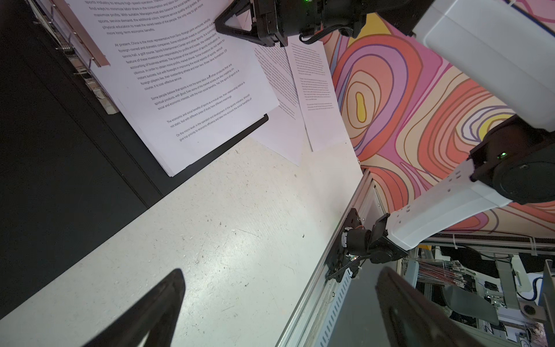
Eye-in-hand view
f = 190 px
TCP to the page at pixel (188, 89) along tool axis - 248 millimeters.
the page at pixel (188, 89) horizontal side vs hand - Left.
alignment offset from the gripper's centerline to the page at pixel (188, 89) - Left 132 millimeters, then up 59 millimeters.
